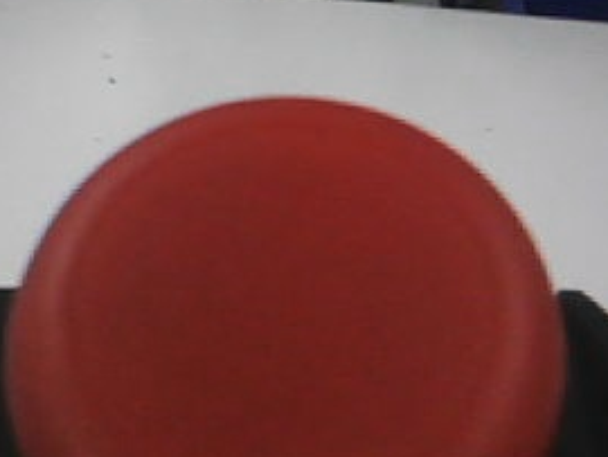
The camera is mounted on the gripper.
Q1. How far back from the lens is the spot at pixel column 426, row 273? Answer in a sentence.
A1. I'd estimate 3.4 in.

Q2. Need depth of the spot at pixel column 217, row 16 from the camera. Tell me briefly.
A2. Depth: 16.7 in.

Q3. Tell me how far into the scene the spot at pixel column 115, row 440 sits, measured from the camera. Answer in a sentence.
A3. It's about 3.0 in away.

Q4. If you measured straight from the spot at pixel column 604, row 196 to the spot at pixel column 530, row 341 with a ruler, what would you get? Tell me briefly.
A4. Roughly 10.2 in in a straight line.

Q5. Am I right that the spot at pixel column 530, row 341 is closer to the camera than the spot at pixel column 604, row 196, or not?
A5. Yes.

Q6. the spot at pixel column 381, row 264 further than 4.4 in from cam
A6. No.

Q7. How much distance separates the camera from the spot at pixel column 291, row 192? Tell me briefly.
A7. 3.6 in.

